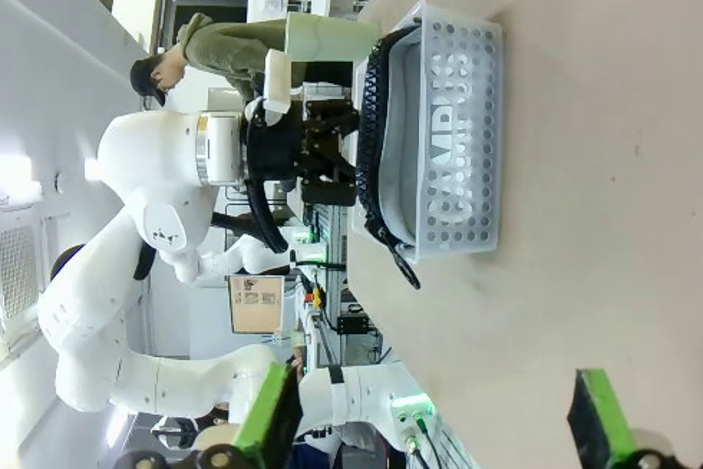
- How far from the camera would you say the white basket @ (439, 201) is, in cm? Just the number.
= 42.3
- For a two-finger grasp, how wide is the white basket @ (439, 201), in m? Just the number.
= 0.095
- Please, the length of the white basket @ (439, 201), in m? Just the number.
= 0.200
